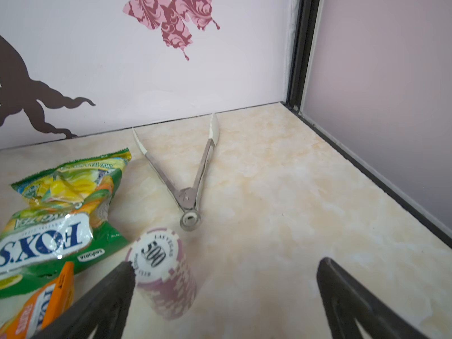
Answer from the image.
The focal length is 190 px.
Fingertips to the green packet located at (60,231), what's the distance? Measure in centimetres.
approximately 18.7 cm
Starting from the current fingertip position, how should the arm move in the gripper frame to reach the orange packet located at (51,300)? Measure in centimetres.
left: 13.7 cm; down: 6.8 cm; forward: 2.3 cm
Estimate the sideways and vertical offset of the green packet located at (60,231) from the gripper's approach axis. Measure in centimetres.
left: 16.3 cm; down: 5.1 cm
